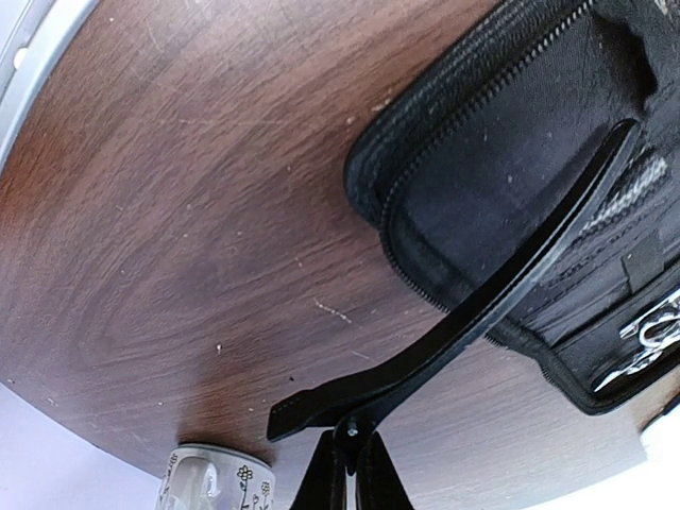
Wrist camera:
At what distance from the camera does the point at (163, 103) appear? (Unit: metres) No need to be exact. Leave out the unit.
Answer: 0.08
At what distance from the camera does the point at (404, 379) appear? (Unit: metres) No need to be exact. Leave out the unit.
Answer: 0.08
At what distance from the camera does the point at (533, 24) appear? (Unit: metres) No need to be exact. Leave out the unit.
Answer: 0.06
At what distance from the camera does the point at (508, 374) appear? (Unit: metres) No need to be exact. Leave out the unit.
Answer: 0.16
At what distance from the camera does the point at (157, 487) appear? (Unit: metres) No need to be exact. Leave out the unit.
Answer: 0.34
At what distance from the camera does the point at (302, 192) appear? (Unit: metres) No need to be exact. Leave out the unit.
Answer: 0.10
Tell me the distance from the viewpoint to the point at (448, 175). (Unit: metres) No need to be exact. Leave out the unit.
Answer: 0.09
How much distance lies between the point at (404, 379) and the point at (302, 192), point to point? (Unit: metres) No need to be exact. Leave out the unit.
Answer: 0.06
